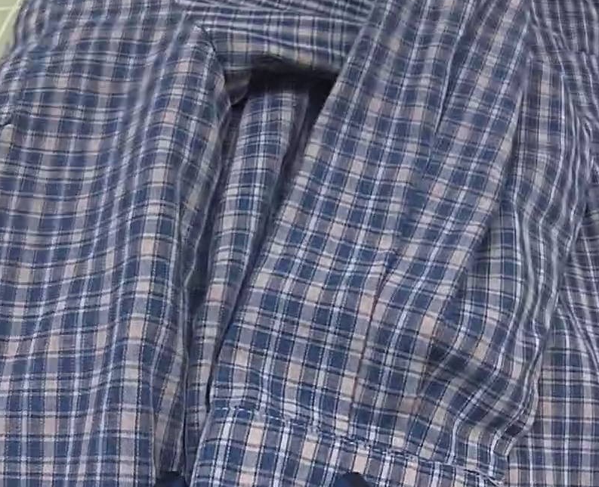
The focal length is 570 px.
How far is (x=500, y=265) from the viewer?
182 millimetres

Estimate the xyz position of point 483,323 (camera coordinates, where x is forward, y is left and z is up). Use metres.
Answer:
(0.168, -0.058, -0.023)

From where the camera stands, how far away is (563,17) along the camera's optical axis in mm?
324

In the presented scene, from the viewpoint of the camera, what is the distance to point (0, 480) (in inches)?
5.02

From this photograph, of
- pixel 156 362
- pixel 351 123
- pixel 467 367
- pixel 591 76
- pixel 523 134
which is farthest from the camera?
pixel 591 76

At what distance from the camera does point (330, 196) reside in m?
0.178

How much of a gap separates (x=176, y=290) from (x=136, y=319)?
0.048 feet

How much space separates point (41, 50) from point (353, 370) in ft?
0.533

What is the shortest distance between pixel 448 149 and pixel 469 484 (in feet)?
0.367

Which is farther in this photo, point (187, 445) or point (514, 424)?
point (514, 424)

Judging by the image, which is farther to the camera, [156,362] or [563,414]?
[563,414]

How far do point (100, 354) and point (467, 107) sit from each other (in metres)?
0.153

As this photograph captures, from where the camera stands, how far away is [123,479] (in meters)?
0.121

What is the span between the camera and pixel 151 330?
0.140m

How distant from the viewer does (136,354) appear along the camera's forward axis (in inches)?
5.36

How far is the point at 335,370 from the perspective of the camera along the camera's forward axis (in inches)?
6.09

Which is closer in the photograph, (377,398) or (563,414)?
(377,398)

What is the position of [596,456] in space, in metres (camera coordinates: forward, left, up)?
(0.171, -0.108, -0.070)

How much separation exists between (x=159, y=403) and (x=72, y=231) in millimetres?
62

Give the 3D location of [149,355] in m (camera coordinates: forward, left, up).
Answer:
(0.137, 0.038, -0.028)

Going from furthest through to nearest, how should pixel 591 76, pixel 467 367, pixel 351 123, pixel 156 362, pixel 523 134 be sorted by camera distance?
pixel 591 76
pixel 523 134
pixel 351 123
pixel 467 367
pixel 156 362

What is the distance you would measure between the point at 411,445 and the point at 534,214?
0.101 m

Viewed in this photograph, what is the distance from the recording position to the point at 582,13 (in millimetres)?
332
